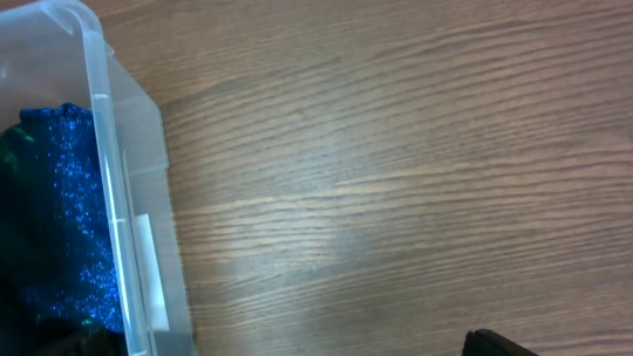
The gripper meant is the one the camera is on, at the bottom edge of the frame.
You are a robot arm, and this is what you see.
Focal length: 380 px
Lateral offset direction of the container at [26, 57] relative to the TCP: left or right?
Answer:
left
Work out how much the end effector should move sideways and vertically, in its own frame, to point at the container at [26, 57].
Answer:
left 197 mm; up 57 mm
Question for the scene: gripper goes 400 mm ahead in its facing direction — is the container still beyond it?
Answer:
no
